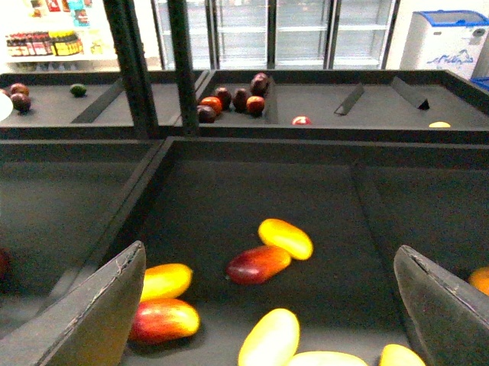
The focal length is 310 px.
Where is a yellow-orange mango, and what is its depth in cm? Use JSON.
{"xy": [284, 239], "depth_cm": 60.2}
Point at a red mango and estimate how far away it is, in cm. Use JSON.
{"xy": [259, 264], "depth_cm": 54.1}
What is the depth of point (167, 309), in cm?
46.2
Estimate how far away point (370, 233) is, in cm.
65.9
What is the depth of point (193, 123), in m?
0.90
